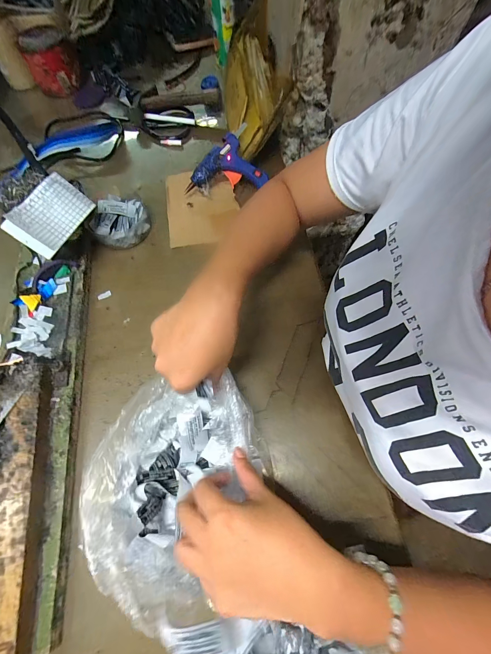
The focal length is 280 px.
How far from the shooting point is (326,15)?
0.342 m

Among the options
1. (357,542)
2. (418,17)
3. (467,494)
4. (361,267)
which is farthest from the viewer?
(418,17)

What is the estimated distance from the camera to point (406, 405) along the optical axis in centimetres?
21.3

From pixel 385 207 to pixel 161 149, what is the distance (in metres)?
0.503

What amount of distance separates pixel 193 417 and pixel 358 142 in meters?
0.313

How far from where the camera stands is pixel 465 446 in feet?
0.594

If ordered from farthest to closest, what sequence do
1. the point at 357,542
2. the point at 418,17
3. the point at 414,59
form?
the point at 414,59 → the point at 418,17 → the point at 357,542

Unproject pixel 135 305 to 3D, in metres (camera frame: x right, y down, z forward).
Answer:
(-0.168, -0.033, 0.433)

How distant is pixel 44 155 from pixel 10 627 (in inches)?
27.12

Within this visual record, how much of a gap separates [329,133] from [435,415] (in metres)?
0.467

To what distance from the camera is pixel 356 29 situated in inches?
13.66

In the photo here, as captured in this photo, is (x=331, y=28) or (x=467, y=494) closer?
(x=467, y=494)

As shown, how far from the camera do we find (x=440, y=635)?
8.09 inches

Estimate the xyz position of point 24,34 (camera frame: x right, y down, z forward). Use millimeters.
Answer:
(-460, -608, 588)

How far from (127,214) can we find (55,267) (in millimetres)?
139

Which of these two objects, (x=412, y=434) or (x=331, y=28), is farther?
(x=331, y=28)

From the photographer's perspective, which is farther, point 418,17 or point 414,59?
point 414,59

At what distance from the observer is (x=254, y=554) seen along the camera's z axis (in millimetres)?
197

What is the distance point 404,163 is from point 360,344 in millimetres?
149

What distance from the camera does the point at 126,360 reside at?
0.396 m

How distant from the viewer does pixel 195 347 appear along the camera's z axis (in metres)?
0.239

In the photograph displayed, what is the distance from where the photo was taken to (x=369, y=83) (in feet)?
1.340

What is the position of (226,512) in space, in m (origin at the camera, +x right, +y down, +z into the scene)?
(-0.014, 0.141, 0.214)
